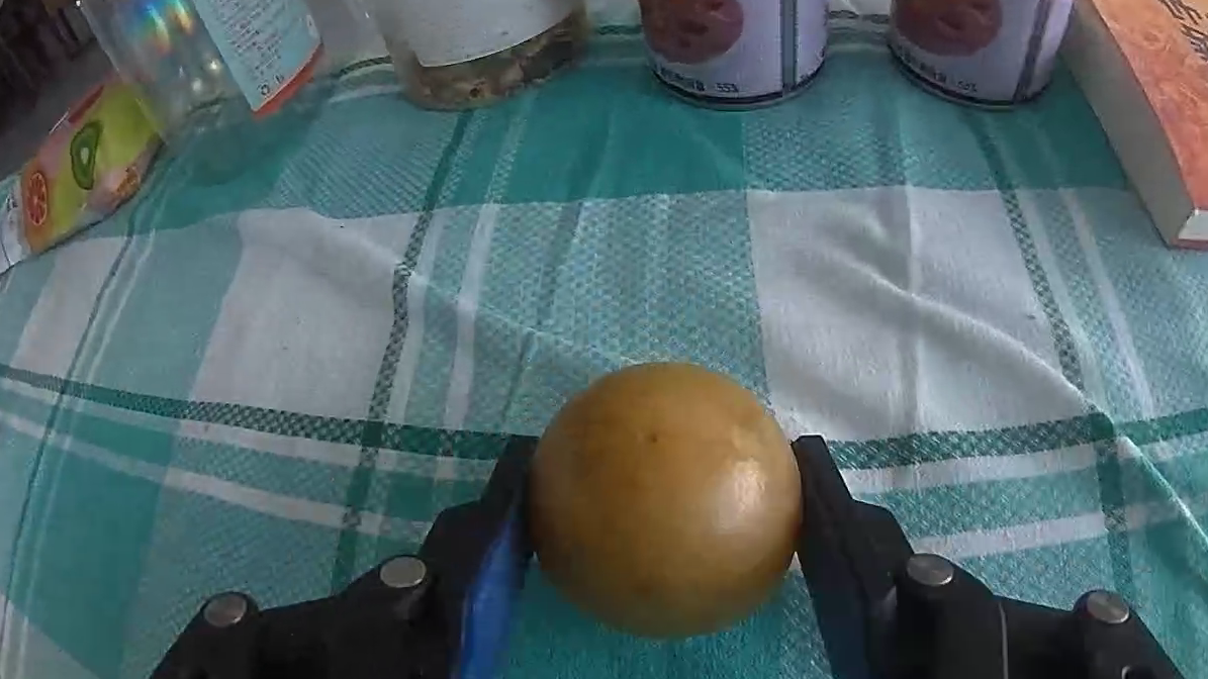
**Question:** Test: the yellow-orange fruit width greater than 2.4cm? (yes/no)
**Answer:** Yes

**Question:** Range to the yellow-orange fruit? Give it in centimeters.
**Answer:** Approximately 8.9cm

